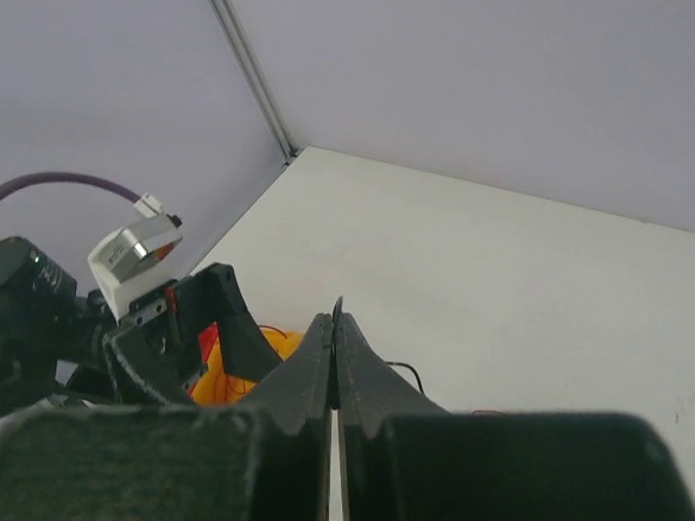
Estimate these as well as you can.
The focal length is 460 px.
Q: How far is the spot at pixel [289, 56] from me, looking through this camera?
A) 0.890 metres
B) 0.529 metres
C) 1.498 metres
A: A)
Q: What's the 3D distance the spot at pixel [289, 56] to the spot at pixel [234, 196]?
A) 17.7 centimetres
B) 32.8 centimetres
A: B)
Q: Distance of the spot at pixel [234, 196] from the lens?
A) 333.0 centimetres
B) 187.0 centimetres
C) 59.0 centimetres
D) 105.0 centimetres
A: D)
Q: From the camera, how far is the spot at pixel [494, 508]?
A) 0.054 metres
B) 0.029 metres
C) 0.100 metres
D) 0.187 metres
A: B)
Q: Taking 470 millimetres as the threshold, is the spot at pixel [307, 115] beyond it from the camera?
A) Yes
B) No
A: A)
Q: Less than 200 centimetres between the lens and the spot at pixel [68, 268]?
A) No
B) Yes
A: B)
